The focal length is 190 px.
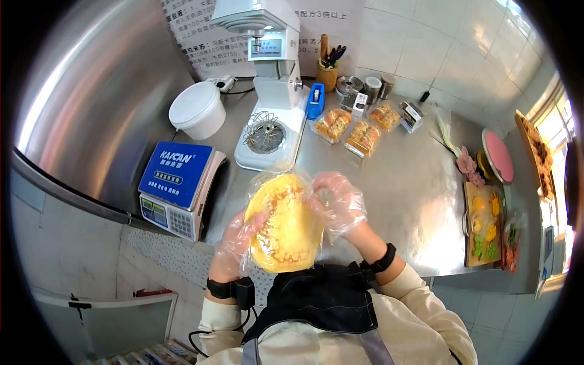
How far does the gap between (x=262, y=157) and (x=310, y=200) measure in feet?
1.176

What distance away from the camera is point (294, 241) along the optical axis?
0.311 meters

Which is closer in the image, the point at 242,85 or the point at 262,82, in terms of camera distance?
the point at 262,82

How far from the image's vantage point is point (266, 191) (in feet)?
0.994

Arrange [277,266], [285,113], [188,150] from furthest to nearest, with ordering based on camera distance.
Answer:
[285,113], [188,150], [277,266]

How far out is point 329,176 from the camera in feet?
1.073

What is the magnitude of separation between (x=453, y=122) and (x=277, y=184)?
1.276 meters

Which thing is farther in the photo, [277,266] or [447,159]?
[447,159]

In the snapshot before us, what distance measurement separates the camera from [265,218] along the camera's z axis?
29.7 cm

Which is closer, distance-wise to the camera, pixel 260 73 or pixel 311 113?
pixel 260 73

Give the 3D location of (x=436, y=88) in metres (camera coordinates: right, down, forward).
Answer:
(0.676, -0.458, 0.620)

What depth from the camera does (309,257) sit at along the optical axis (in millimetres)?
331

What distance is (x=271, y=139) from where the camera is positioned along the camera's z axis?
63.2 cm

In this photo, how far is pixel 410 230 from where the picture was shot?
52.9 cm

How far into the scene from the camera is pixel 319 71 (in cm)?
67.8

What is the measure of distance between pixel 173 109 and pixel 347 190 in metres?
0.728

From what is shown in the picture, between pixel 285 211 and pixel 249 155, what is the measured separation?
385 millimetres

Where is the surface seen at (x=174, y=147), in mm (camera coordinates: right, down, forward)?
(-461, -135, 594)

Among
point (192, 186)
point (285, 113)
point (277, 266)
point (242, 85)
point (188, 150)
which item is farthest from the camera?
point (242, 85)

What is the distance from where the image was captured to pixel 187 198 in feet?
1.667

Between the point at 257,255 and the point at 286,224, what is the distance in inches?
2.96

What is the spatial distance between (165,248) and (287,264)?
1586mm

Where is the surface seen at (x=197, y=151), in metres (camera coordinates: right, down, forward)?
(-0.338, -0.110, 0.572)
